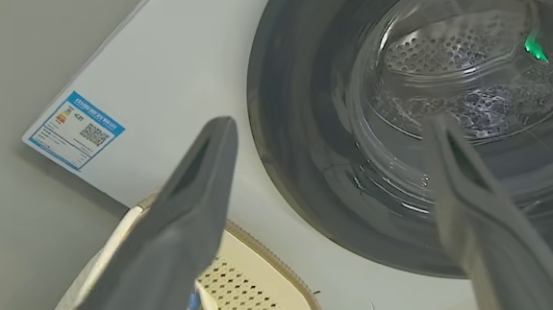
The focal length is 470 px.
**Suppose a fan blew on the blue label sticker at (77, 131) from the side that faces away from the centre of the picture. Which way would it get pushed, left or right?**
right

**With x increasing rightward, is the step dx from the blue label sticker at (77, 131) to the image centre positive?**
yes

